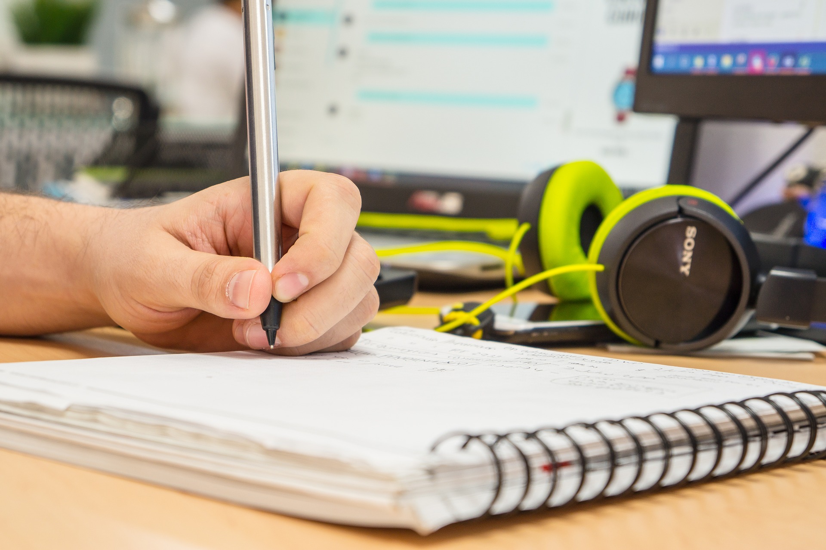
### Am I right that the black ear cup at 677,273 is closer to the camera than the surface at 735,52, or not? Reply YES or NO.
YES.

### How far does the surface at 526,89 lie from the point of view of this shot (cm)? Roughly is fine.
79 cm.

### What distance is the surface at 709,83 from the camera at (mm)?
666 mm.

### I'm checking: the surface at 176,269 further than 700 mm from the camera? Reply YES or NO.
NO.

